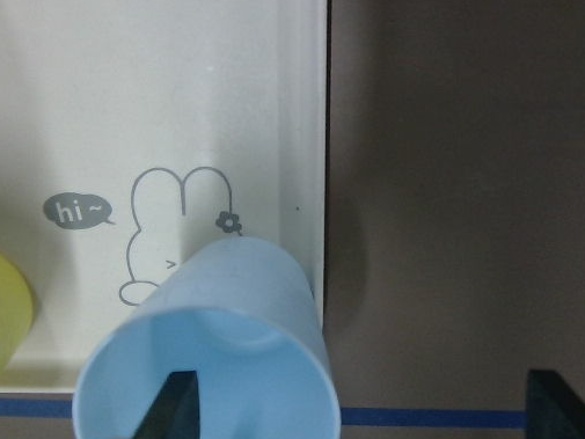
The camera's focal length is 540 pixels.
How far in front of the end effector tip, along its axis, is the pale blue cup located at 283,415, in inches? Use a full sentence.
The along-axis distance from the fingertips to the pale blue cup located at 283,415 works out to 1.2 in.
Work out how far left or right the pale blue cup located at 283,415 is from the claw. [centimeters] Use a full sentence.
Lining my fingers up with the pale blue cup located at 283,415 takes a sideways move of 2.8 cm to the left.
